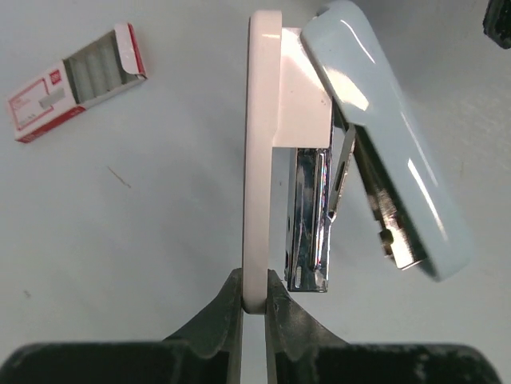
> Determine the physical width of the small cardboard box.
1. 40 mm
2. 79 mm
3. 21 mm
1
> How far away from the viewer does the small cardboard box sit?
1. 449 mm
2. 226 mm
2
